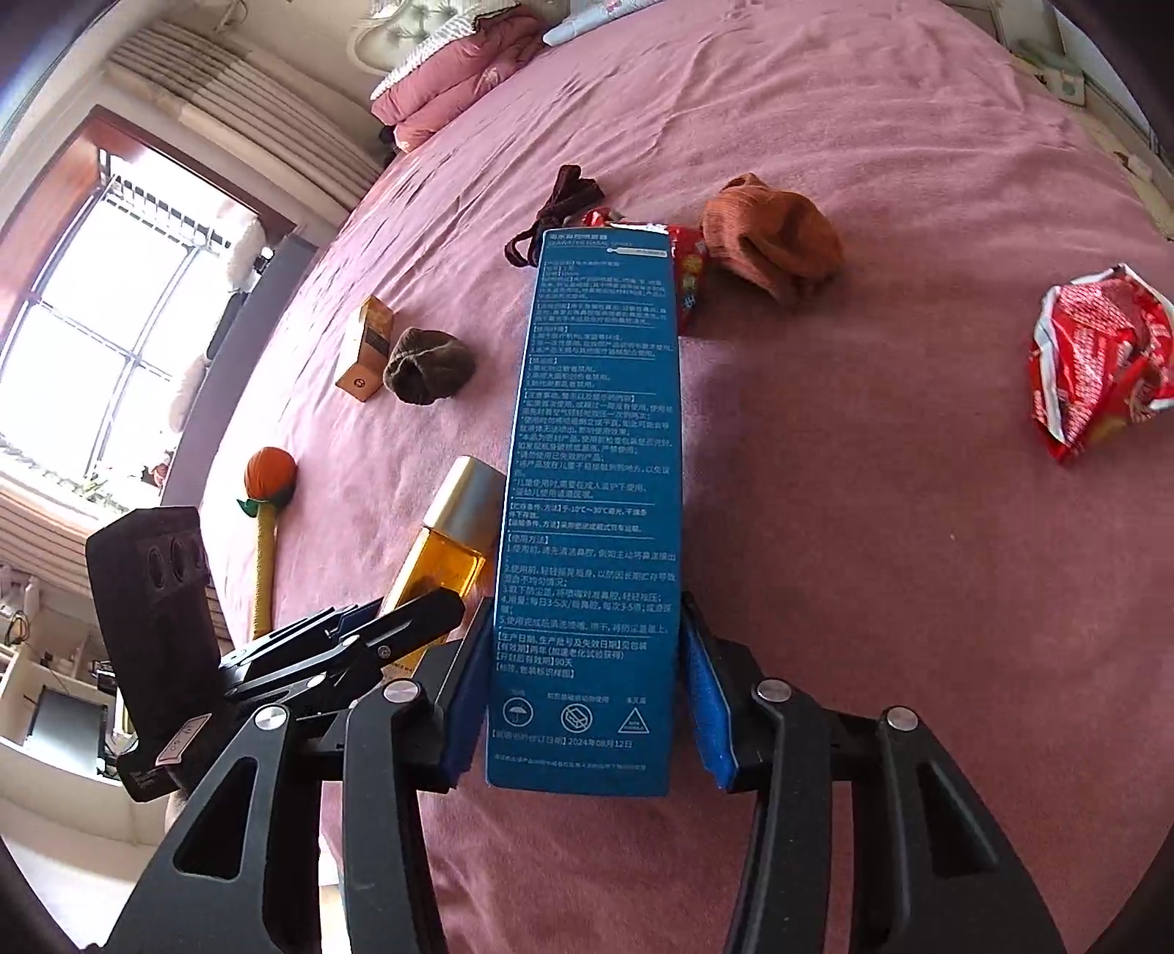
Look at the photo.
The orange-brown sock appears at a camera distance of 13.2 cm.
The tall blue nasal spray box is roughly 4.4 cm across.
Looking through the camera, the stick is about 43.9 cm away.
